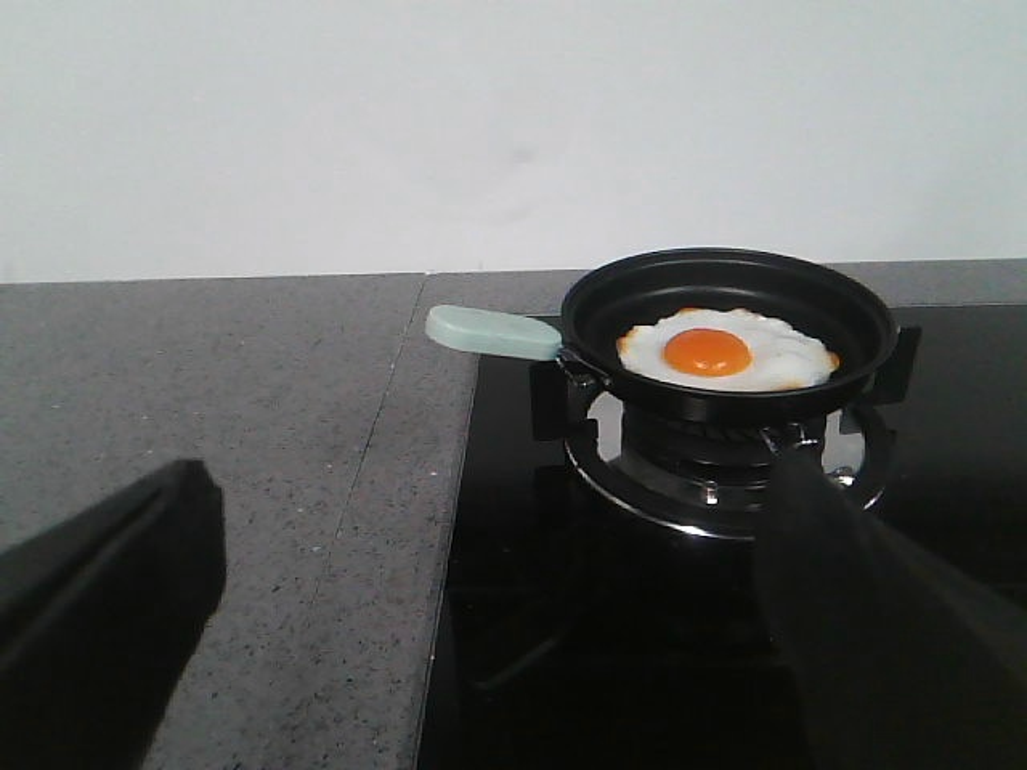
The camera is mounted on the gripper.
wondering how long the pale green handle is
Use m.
0.063 m

